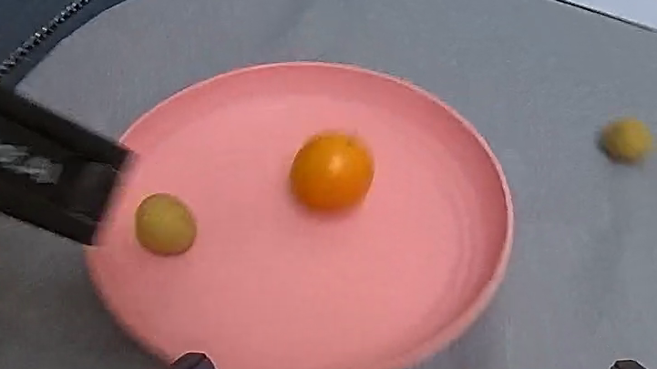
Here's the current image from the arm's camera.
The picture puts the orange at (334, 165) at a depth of 315 mm.
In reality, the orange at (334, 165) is 39 mm wide.
